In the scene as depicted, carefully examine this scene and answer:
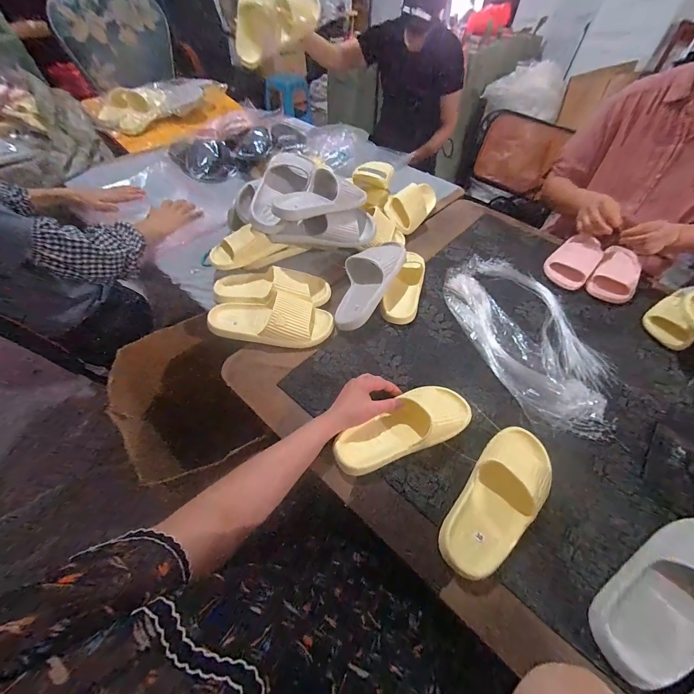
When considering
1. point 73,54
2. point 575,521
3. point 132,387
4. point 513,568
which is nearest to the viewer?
point 513,568

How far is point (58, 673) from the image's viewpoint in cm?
16.1

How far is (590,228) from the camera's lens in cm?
79.2

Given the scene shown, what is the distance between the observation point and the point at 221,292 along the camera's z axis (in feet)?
2.345

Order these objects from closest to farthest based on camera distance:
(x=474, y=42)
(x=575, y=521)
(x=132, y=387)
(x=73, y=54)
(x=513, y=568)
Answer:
(x=513, y=568) → (x=575, y=521) → (x=132, y=387) → (x=73, y=54) → (x=474, y=42)

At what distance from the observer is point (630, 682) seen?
38.0 cm

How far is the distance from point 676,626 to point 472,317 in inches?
21.22

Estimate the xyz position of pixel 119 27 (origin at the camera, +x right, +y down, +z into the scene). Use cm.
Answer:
(-90.5, -127.3, 126.6)

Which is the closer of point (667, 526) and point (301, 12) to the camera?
point (667, 526)

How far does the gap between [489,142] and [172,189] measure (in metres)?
2.101

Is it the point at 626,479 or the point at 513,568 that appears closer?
the point at 513,568

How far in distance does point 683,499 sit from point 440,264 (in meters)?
0.643

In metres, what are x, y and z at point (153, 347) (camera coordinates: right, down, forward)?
(-0.439, 0.001, 0.720)

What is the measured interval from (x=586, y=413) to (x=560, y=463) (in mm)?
111

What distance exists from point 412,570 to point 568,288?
2.456 ft

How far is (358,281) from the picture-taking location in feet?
2.403

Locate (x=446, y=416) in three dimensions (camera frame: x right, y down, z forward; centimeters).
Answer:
(16.1, 11.2, 51.5)

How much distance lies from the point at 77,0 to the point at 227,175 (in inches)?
35.33

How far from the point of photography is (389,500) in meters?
0.499

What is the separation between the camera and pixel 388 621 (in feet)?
1.388

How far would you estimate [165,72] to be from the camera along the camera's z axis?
1.473 meters

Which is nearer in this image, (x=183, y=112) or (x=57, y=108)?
(x=57, y=108)

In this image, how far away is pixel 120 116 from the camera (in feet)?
3.706
